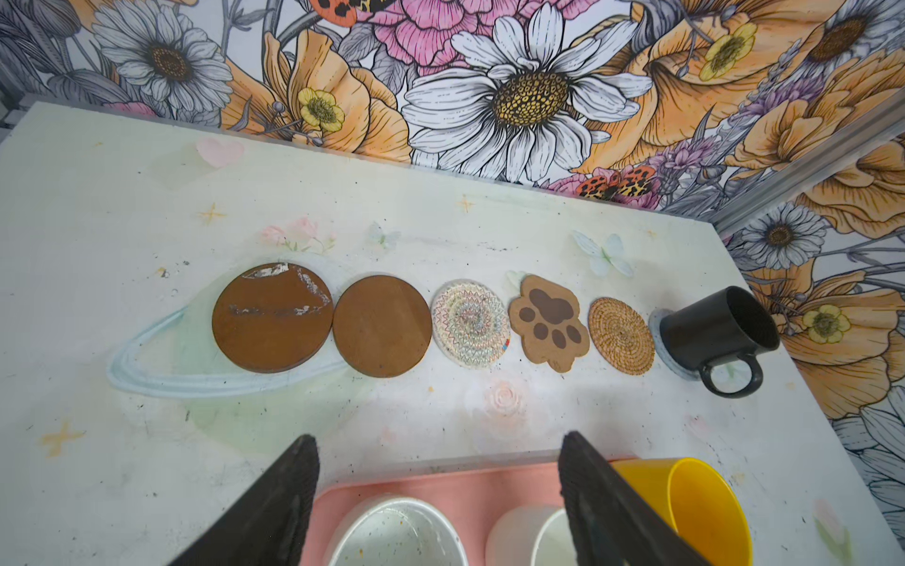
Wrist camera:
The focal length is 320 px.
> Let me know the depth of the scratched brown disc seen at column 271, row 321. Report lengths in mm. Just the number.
315
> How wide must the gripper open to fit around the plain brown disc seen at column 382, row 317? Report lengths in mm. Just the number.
107
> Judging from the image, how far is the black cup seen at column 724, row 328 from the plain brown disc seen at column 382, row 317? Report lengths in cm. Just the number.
42.1
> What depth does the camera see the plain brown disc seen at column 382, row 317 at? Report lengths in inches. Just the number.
13.9
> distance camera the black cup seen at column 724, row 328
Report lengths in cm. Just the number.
39.5
